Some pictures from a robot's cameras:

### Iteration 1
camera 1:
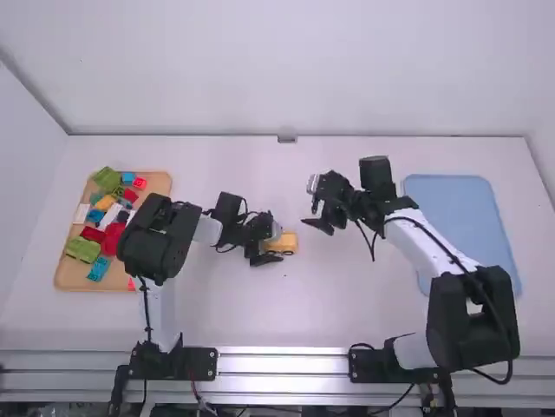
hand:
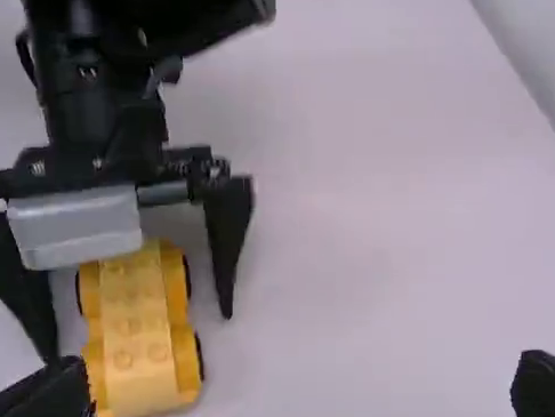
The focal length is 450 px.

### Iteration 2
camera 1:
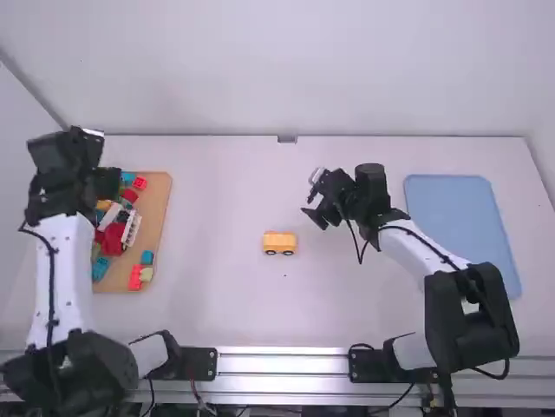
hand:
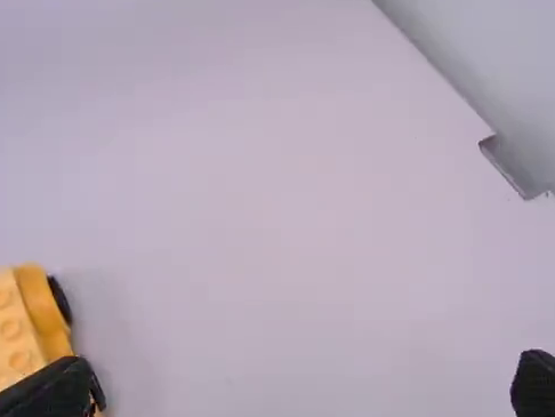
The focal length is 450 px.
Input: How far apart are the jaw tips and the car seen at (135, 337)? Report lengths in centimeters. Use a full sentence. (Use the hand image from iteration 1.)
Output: The straight-line distance between the gripper tips and the car seen at (135, 337) is 15.8 centimeters.
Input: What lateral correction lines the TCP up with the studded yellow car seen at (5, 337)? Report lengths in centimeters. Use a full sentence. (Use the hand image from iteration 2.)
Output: In the left-right direction, the studded yellow car seen at (5, 337) is displaced from the claw by 13.2 centimeters left.
